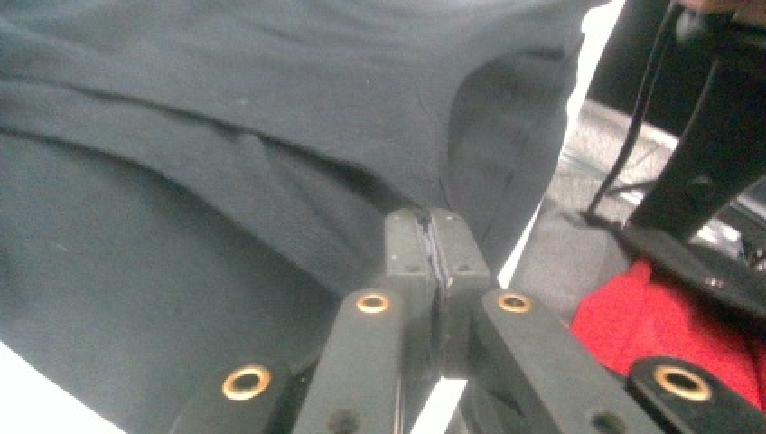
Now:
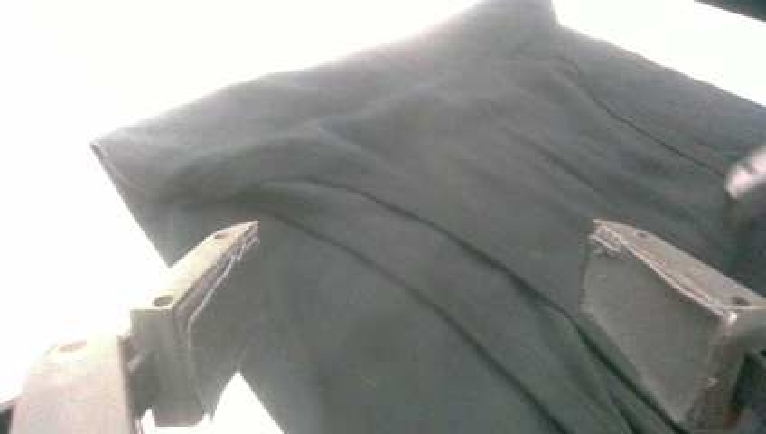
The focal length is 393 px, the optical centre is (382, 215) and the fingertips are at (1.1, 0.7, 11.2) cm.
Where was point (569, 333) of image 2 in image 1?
[254, 148]
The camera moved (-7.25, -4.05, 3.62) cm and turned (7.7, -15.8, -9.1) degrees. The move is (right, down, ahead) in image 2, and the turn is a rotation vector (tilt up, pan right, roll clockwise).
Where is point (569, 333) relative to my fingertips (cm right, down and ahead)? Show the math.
Match in image 1: (254, 148)
Lens distortion: small
Corrected for the turn = (254, 148) rotated by (-7.7, 15.8, 9.1) degrees = (375, 194)
Parallax in x = 375 - 569 = -194 px
Pixels from centre = 375 - 382 = -7 px
Depth = (focal length * move right - pixels from centre * move ahead) / parallax = (393 * (-7.25) - (-7) * 3.62) / (-194) = (-2849.25 - (-25.34)) / (-194) = -2823.91 / (-194) = 14.6 cm
Right of the camera = (x - centre x) * depth / focal length = (569 - 382) * 14.6 / 393 = 6.9 cm
Down from the camera = (y - centre y) * depth / focal length = (333 - 215) * 14.6 / 393 = 4.4 cm
From the fingertips = (right, down, depth) - fingertips = (6.9, 4.4, 14.6) - (1.1, 0.7, 11.2) = (5.8, 3.7, 3.4) cm
Between the fingers? no
